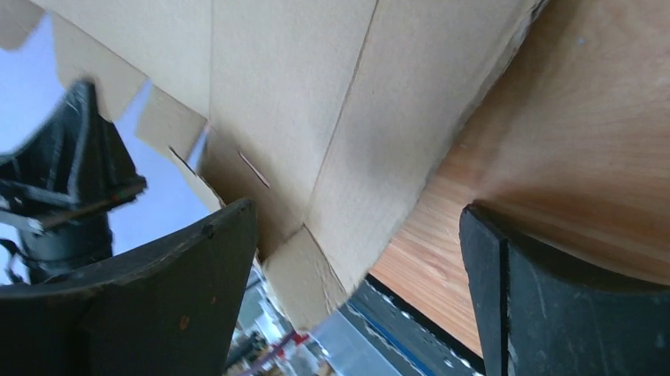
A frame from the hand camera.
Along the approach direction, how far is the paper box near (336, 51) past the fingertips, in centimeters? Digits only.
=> 4.3
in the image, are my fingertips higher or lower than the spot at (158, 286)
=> Higher
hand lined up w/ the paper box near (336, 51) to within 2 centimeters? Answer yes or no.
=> No
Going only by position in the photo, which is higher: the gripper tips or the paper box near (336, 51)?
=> The paper box near (336, 51)
